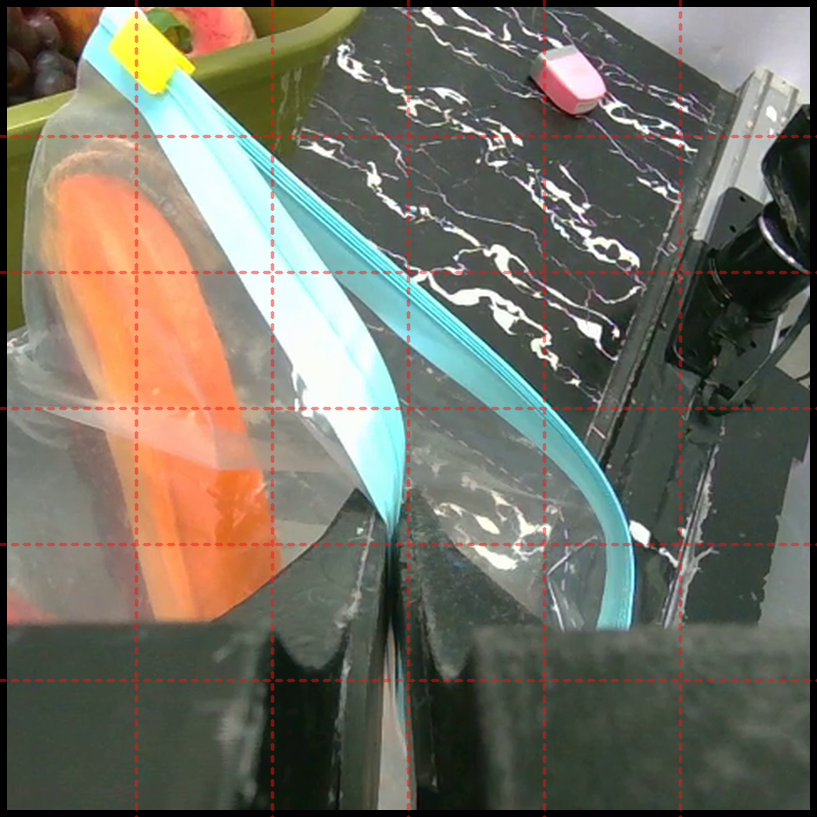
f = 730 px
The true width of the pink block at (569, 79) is 2.5 in.
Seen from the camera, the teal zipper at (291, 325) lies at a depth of 4.8 in.
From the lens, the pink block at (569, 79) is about 22.3 in away.
